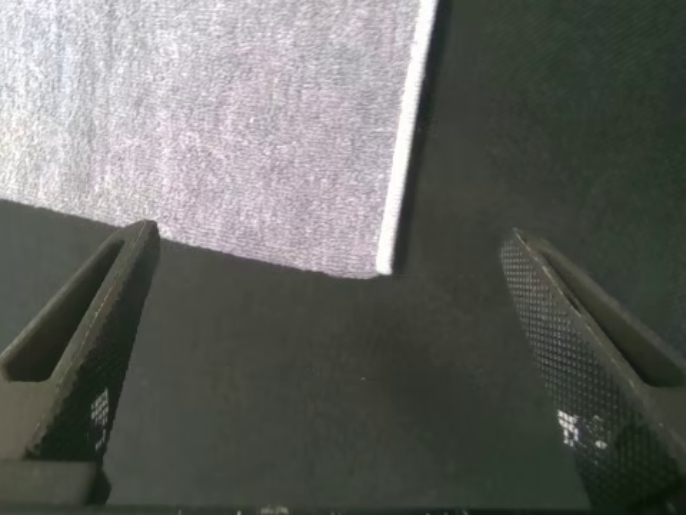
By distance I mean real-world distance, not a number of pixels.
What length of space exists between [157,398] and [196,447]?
0.033m

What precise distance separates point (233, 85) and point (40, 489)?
0.184 meters

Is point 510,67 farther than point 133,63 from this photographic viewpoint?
No

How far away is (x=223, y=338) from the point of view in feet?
0.747

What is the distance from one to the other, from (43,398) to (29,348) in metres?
0.014

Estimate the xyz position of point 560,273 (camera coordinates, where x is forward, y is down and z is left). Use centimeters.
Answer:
(10.9, 0.4, -4.8)

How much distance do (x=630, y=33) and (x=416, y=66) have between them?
74 millimetres

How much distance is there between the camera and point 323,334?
0.704ft

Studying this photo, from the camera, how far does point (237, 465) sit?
0.235m

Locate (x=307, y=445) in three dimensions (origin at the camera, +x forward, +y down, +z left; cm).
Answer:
(22.4, 9.2, 1.7)

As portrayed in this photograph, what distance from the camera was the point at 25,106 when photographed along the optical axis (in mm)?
231

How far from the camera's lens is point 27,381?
0.246ft

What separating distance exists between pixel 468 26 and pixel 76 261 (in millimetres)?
224

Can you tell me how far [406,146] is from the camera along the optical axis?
0.194 meters

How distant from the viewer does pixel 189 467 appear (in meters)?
0.243

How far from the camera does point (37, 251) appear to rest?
0.817 feet

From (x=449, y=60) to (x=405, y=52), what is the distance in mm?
18

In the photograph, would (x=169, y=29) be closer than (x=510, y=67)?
No

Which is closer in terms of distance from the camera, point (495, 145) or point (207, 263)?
point (495, 145)

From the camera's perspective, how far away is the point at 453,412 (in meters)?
0.205

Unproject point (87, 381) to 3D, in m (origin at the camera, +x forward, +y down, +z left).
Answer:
(0.078, 0.022, 0.046)
